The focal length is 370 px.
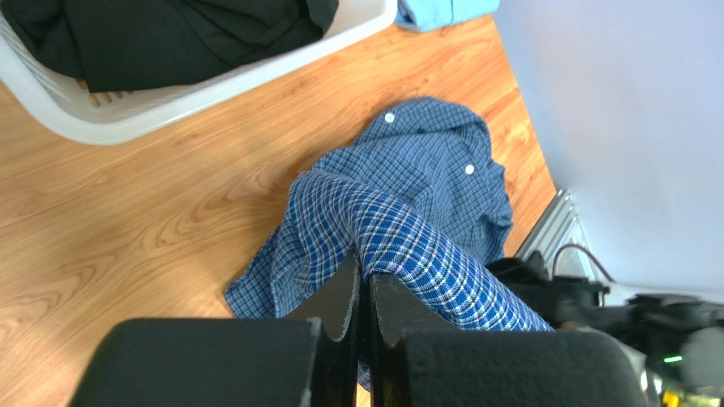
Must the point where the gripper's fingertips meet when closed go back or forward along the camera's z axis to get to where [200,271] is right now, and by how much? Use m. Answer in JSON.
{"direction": "forward", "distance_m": 0.208}

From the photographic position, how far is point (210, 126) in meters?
0.372

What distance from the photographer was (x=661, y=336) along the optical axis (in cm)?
31.5

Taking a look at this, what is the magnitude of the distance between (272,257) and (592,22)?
0.674 m

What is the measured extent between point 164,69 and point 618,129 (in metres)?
0.776

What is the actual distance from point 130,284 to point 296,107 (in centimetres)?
25.2

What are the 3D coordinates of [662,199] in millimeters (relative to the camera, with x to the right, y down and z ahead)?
(597, -15, 733)

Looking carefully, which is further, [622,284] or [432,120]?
[622,284]

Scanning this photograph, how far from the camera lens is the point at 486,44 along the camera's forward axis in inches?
27.31

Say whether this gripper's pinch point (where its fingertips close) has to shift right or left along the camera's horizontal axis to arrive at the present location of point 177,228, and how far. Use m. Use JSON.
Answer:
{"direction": "left", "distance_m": 0.179}

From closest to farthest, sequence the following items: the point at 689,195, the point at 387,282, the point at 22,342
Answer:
the point at 387,282
the point at 22,342
the point at 689,195

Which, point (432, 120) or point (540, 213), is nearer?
point (432, 120)

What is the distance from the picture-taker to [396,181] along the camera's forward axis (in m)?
0.452

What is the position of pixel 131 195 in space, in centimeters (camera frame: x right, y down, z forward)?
(-21.1, -1.0, 32.6)

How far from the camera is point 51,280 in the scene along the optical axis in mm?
288

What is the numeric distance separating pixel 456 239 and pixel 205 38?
0.403m

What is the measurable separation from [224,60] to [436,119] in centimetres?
30.0

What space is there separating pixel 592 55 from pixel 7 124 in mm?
819

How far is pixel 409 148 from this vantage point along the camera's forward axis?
46.7 cm

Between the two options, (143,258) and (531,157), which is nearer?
(143,258)

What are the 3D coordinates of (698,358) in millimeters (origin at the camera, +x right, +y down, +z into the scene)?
(263, 120, 288)

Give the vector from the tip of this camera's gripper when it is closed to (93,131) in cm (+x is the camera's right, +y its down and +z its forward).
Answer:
(-17.1, -6.6, 7.8)

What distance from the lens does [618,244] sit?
2.805 feet

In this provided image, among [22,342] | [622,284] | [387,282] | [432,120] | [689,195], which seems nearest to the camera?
[387,282]

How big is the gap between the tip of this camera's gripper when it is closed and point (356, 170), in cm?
28.6

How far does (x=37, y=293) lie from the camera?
282 millimetres

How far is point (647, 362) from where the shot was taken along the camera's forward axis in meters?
0.321
